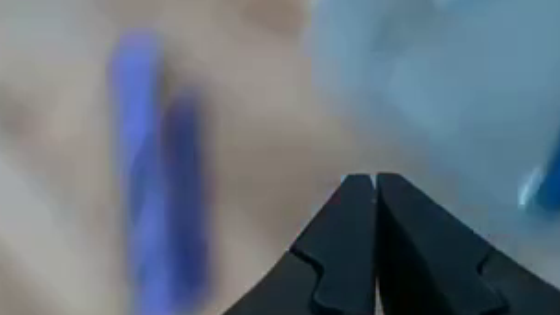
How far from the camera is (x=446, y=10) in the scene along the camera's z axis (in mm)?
228

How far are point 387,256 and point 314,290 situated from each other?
2.5 cm

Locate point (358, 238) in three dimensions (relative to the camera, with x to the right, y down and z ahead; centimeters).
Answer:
(1.0, 1.0, 7.8)

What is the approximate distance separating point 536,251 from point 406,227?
0.161 metres

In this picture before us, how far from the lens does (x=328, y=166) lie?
245 mm

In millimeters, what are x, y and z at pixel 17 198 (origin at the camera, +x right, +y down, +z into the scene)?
(-121, 18, 289)

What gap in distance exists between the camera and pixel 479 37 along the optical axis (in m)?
0.224

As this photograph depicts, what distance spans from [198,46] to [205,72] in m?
0.012

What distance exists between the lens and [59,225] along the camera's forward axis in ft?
0.925

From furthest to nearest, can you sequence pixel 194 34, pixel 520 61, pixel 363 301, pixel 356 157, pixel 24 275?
1. pixel 24 275
2. pixel 194 34
3. pixel 356 157
4. pixel 520 61
5. pixel 363 301

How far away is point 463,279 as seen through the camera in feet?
0.218

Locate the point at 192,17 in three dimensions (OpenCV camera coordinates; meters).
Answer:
(-0.038, -0.062, 0.263)

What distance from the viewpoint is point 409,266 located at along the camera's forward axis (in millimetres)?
76

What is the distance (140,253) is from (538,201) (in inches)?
6.25

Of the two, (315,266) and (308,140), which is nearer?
(315,266)

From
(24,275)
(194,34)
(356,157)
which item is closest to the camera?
(356,157)

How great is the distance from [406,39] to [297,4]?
0.049 metres

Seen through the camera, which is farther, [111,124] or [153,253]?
[111,124]

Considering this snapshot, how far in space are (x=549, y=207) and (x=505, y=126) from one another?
34mm

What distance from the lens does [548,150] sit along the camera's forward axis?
217 millimetres

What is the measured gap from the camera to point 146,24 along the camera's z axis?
0.270m

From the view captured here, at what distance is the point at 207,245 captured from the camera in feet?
0.846

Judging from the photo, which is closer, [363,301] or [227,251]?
[363,301]
